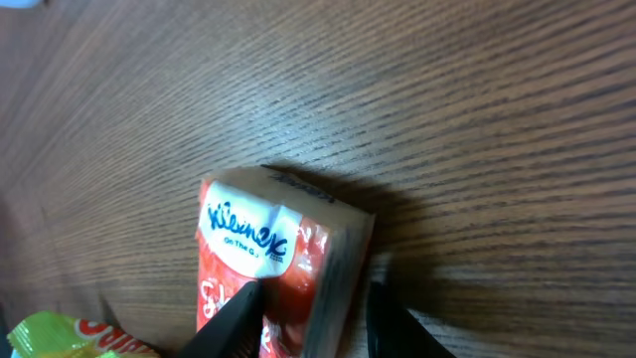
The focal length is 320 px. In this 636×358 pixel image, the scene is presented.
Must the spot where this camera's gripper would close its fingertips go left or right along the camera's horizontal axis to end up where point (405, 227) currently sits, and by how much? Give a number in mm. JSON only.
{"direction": "right", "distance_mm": 27}

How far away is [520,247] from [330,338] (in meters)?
0.058

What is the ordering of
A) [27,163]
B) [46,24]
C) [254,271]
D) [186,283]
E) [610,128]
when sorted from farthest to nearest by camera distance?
[27,163]
[46,24]
[186,283]
[254,271]
[610,128]

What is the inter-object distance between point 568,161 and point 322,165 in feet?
0.211

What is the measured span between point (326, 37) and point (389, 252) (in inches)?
2.67

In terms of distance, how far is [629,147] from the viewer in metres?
0.065

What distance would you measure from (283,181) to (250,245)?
2.4 centimetres

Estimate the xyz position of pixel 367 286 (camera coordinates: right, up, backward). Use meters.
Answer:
(0.017, -0.035, -0.104)

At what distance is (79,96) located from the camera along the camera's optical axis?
0.198 metres

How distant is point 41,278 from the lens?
0.998 feet

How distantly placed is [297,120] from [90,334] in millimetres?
217

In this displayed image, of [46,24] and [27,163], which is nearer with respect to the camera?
[46,24]

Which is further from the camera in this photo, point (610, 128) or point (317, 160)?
point (317, 160)

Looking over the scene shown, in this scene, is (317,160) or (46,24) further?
(46,24)

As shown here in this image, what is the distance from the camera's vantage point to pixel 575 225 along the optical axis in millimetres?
71

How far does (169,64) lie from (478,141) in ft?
0.425

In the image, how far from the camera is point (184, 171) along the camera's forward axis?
0.149 metres

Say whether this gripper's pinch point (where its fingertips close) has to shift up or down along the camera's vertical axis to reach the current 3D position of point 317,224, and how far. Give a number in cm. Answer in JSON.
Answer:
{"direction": "up", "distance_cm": 2.3}

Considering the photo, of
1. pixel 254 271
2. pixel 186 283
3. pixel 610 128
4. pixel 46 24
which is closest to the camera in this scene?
pixel 610 128

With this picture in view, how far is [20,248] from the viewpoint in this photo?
32.7 cm

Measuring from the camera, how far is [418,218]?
0.091 m

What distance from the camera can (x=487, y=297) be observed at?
0.084m

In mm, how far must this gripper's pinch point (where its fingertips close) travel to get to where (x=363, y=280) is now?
18

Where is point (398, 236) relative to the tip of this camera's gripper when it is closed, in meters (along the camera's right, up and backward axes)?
(0.025, 0.018, 0.000)

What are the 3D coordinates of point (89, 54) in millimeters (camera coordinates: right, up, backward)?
(-129, 71, -183)

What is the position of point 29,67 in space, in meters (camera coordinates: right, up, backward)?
(-0.211, 0.082, -0.236)

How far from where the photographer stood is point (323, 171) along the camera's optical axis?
0.349 ft
